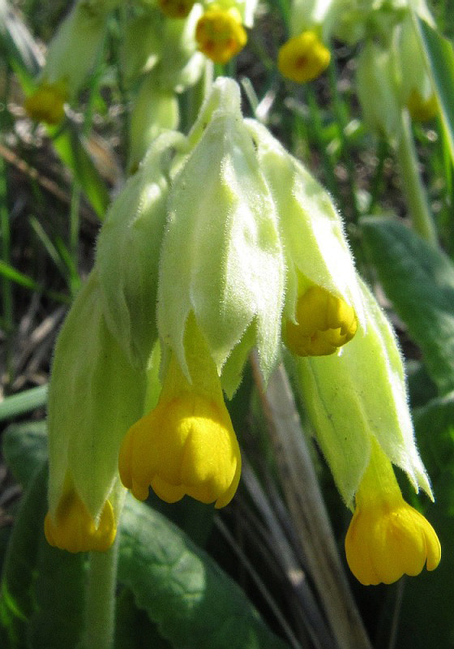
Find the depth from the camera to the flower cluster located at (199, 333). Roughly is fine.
around 3 inches
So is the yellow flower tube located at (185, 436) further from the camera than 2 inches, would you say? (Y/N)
Y
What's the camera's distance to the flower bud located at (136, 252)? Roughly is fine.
around 3 inches
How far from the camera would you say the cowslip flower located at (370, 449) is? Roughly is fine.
around 3 inches
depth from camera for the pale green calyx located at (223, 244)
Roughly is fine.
around 3 inches
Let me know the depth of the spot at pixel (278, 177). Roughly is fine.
around 3 inches
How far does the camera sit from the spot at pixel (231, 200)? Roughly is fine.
around 3 inches
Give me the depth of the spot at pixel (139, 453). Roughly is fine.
around 3 inches
